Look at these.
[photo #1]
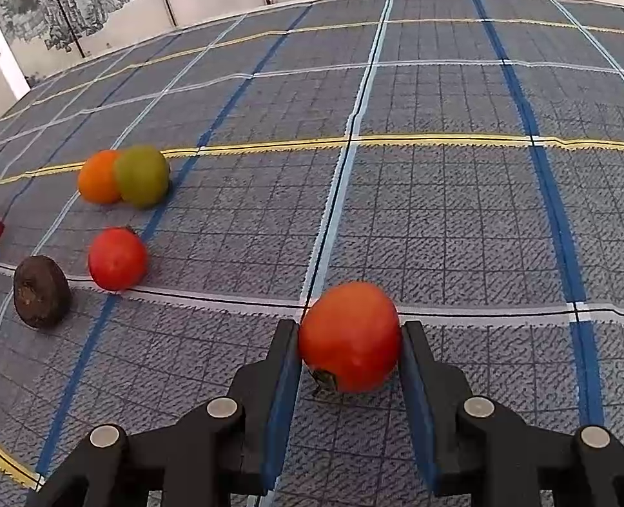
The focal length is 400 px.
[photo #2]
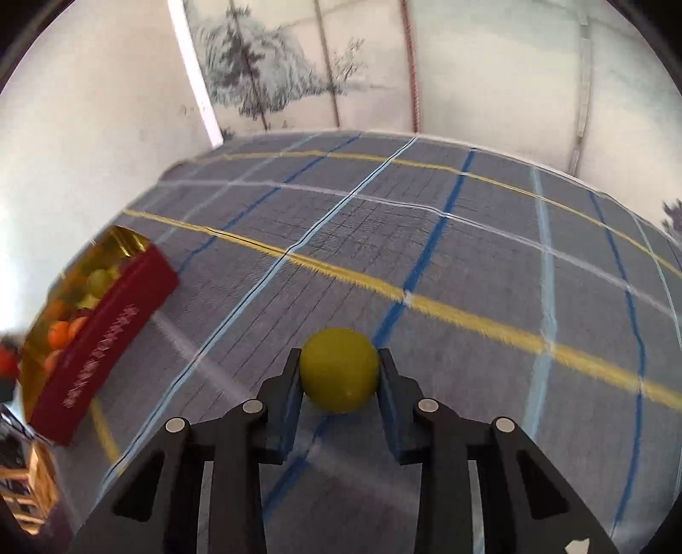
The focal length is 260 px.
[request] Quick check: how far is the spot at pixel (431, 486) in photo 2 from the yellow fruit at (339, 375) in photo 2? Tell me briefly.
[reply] approx 6 cm
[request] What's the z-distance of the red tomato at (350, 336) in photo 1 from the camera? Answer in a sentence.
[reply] Its depth is about 10 cm.
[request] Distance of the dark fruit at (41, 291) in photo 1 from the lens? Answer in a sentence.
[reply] I'd say 17 cm.
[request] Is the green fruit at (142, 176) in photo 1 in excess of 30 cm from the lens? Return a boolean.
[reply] false
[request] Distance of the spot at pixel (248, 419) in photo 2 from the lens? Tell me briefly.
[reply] Maybe 7 cm.
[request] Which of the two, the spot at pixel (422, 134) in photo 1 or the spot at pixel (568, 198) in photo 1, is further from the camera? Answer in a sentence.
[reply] The spot at pixel (422, 134) in photo 1, it's more distant.
